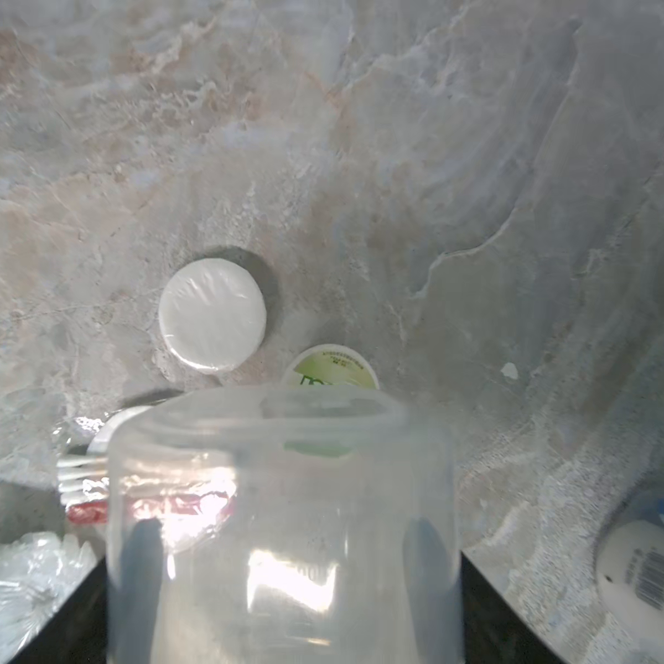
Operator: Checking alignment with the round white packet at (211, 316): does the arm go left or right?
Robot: Left.
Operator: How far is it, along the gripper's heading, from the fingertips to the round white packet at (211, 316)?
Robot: 3.5 inches.
